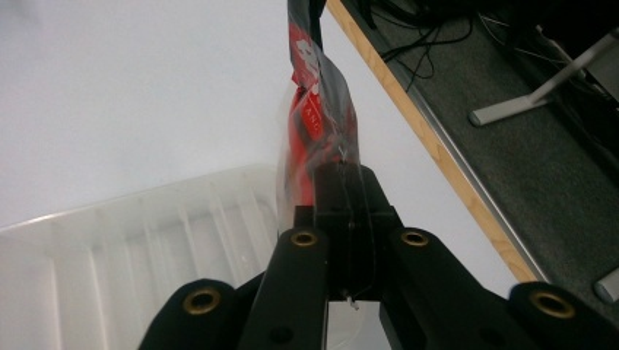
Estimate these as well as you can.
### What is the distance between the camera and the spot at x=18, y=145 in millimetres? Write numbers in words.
two hundred eighty-one millimetres

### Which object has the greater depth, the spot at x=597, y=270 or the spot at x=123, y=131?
the spot at x=597, y=270

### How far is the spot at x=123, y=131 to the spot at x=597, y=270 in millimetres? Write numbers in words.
one thousand five hundred fifty-six millimetres

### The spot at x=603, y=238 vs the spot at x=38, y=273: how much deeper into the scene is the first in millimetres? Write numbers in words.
nine hundred eighty-six millimetres

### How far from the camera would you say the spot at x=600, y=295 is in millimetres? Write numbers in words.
one thousand one hundred fourteen millimetres

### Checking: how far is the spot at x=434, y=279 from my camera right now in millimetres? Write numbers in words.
sixty-one millimetres

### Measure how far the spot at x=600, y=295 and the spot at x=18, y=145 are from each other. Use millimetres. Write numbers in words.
one thousand five hundred ninety-nine millimetres

